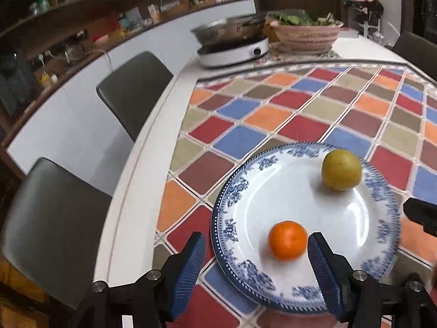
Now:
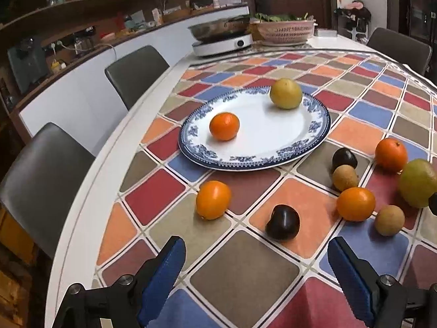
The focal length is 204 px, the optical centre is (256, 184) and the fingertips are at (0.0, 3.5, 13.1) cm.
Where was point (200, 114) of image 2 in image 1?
[233, 195]
